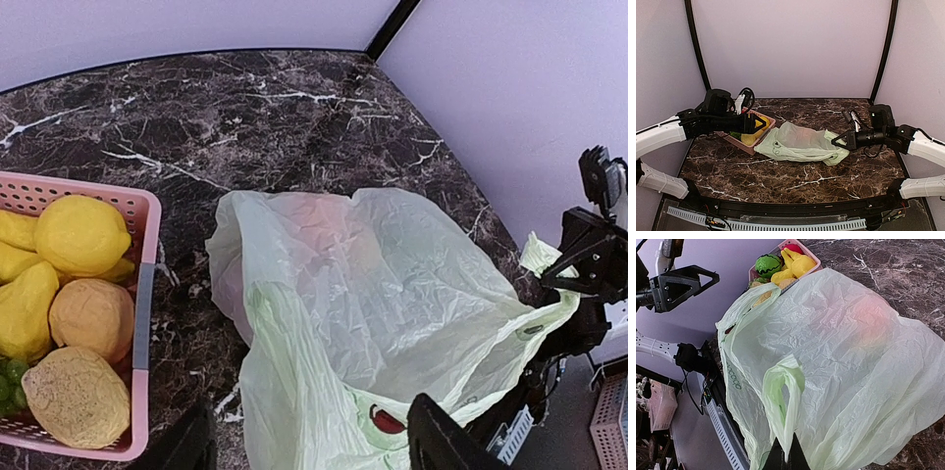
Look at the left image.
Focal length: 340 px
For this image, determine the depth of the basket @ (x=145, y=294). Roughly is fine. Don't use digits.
two hundred twenty-two millimetres
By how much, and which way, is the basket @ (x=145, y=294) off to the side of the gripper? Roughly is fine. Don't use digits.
one hundred nineteen millimetres left
